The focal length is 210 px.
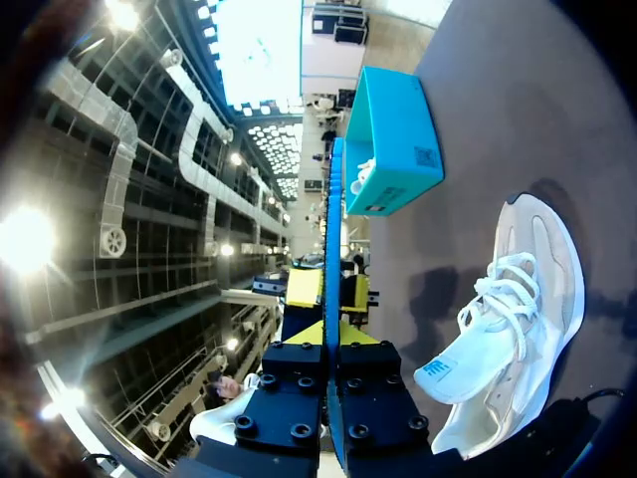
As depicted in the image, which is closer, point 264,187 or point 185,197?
point 185,197

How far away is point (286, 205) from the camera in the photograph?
7188 mm

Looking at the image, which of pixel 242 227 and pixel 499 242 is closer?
pixel 499 242

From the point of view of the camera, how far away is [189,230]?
4751mm

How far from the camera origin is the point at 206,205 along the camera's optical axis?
506.7cm

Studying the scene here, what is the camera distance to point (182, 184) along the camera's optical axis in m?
4.124

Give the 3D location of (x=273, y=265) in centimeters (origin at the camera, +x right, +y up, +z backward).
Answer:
(-206.3, -71.6, -708.7)

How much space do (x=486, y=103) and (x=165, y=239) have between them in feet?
18.177

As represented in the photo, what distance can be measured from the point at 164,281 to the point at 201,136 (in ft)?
12.756

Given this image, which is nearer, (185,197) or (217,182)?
(185,197)

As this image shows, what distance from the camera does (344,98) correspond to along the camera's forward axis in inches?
180.15

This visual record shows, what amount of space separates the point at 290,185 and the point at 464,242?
7289 millimetres

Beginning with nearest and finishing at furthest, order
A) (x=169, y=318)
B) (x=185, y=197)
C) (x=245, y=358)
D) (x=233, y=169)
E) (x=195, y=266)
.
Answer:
1. (x=169, y=318)
2. (x=185, y=197)
3. (x=195, y=266)
4. (x=233, y=169)
5. (x=245, y=358)

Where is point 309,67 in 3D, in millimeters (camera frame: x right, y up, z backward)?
(-561, 4255, -3667)

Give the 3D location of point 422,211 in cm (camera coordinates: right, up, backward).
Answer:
(20.6, 7.6, -44.6)

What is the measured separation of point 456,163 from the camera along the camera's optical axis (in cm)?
30.2

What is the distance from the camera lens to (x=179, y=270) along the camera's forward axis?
14.377 feet

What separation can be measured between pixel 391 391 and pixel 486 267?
0.271m

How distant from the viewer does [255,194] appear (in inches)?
277.91

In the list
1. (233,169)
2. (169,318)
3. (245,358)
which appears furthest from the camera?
(245,358)

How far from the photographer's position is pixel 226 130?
513.3 centimetres

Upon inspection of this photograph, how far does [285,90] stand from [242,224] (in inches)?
246.31

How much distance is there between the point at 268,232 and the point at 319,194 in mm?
2263
